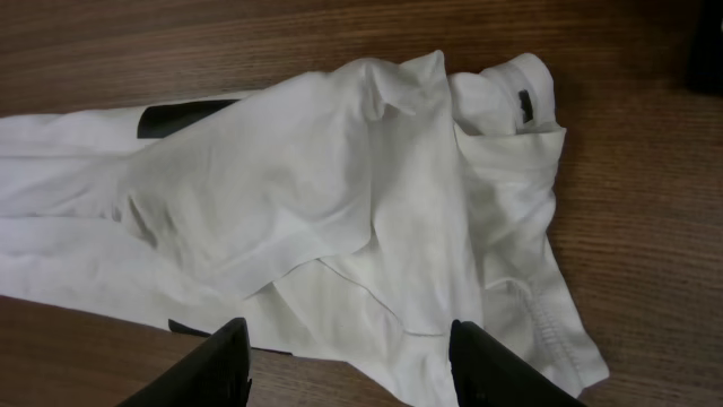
How far do the fingertips need to slide left or right to match up with the white cloth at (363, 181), in millimeters? No need to be exact. Answer in a sentence.

I need to move sideways to line up with the white cloth, and the move is 2 millimetres to the right.

Forward gap along the gripper's axis between gripper tips and the white cloth, in millimeters? No need to be exact. Answer in a sentence.

Moving straight along its axis, the tool tip reaches the level of the white cloth after 77 millimetres.

up or down in the cam view to aim at the white cloth
Answer in a sentence.

Per the wrist feed, pointing the jaws at the white cloth needs a move up.

